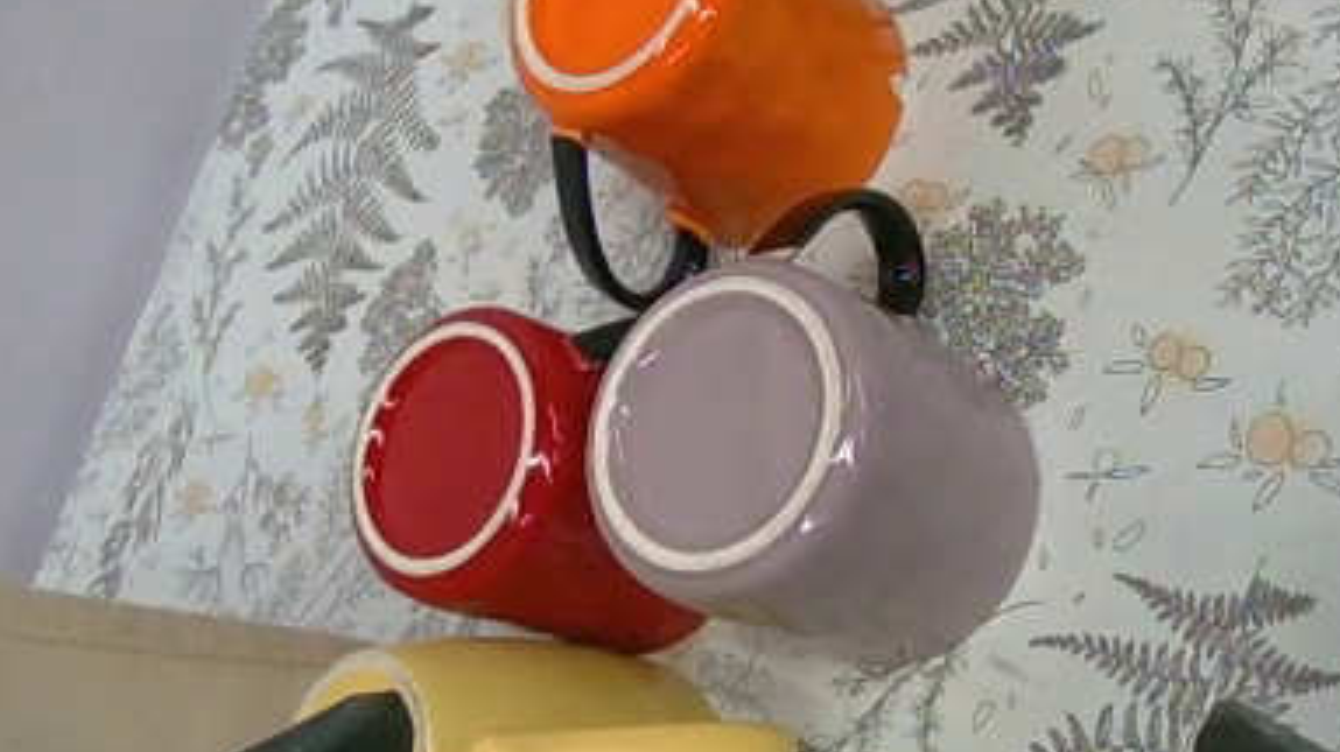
**Question:** Numbering them 1 and 2 from the left in this photo, which gets number 1, the orange mug seen at <690, 36> or the red mug seen at <474, 515>?
**Answer:** The red mug

**Question:** To put the lilac mug seen at <809, 470> on the opposite side of the red mug seen at <474, 515> in the camera's view, should it be moved left or right?
**Answer:** Left

**Question:** Which of the orange mug seen at <690, 36> or the lilac mug seen at <809, 470> has the larger y coordinate if y increases upward in the image?
**Answer:** The orange mug

**Question:** If the photo were a map with north at the top, would the red mug seen at <474, 515> be south of the orange mug seen at <690, 36>?
**Answer:** Yes

